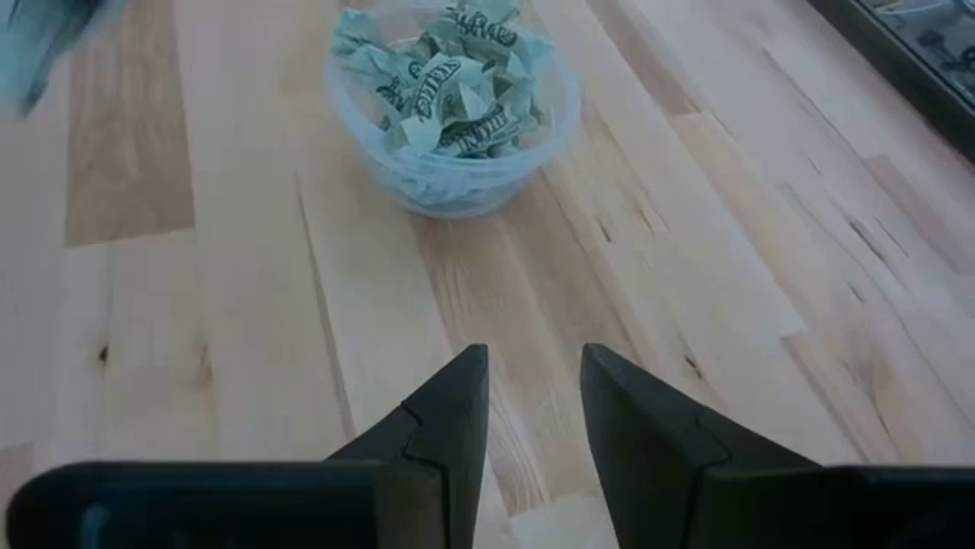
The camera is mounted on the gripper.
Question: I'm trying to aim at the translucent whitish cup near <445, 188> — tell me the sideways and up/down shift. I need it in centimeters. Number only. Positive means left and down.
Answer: 2.8, -2.0

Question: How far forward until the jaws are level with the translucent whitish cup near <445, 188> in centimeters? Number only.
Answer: 10.1

